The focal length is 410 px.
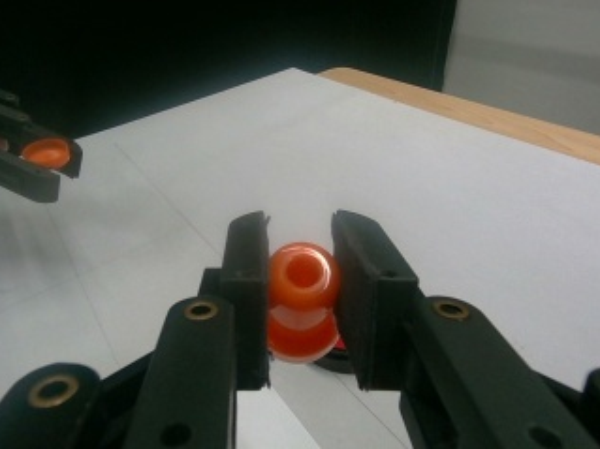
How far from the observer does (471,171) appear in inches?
14.26

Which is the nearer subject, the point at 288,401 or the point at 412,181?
the point at 288,401

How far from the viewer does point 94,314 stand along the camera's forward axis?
254 millimetres

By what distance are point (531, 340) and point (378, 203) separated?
0.145m

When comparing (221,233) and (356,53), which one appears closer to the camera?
(221,233)

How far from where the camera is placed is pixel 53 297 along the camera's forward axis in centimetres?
26.7

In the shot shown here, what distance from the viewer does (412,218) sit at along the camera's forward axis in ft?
1.035

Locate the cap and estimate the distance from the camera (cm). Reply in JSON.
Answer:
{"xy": [46, 151], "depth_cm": 24.4}

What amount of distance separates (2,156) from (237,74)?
0.551 metres

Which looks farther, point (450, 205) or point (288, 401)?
point (450, 205)

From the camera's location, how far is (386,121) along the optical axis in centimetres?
45.2

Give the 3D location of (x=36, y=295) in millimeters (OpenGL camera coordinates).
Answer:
(-183, -50, -269)

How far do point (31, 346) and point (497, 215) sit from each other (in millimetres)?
329

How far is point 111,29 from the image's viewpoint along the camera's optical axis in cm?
54.3

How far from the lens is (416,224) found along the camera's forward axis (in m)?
0.310

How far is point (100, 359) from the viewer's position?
22.7 cm

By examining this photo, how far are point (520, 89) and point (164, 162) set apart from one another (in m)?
1.505

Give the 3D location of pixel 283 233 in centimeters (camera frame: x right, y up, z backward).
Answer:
(-1.3, -0.7, -31.0)

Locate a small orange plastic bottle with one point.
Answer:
(300, 299)
